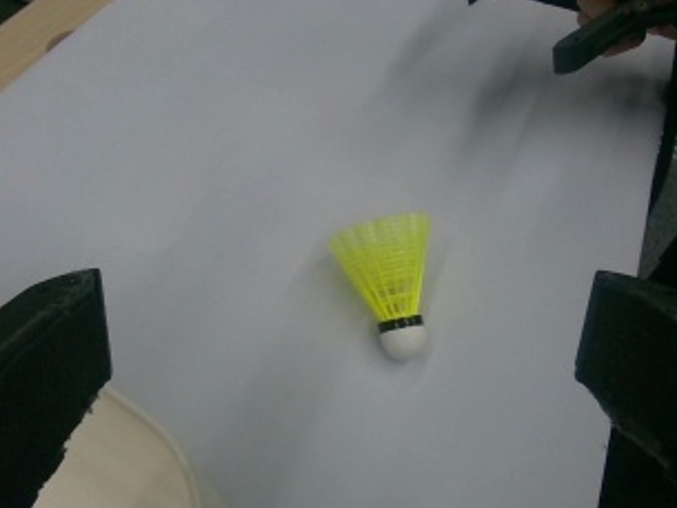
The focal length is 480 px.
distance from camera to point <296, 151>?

Roughly 37.6cm from the viewpoint.

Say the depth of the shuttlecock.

Approximately 28.1cm.

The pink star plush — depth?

This photo doesn't show any pink star plush.

